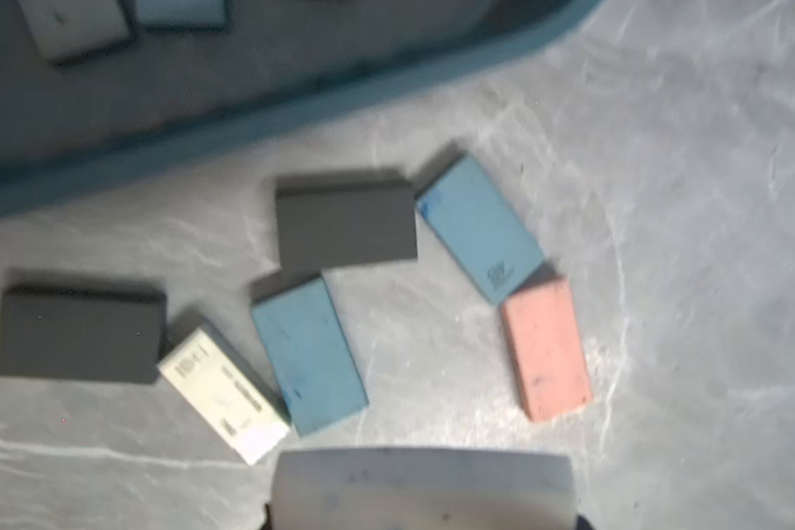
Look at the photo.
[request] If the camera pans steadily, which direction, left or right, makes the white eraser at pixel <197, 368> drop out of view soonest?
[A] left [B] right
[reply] [B]
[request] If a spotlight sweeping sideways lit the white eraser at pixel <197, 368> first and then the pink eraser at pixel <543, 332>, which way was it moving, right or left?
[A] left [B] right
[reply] [B]
